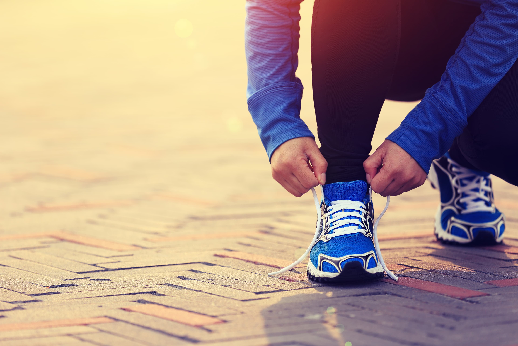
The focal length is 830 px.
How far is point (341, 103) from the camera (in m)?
1.141
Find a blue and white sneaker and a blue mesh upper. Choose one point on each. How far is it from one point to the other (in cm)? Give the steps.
Blue and white sneaker: pixel (345, 235), depth ≈ 112.6 cm
Blue mesh upper: pixel (344, 240), depth ≈ 112.3 cm
Offset in the image plane ≈ 0.6 cm
Depth offset = 112.6 − 112.3 = 0.3 cm
Total distance = √(offset in the image plane² + depth offset²) = √(0.6² + 0.3²) = 0.7 cm
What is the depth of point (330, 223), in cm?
114.6
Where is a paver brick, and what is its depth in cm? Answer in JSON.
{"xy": [435, 288], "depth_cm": 108.9}
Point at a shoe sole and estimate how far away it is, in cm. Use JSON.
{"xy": [347, 274], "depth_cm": 110.0}
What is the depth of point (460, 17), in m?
1.233
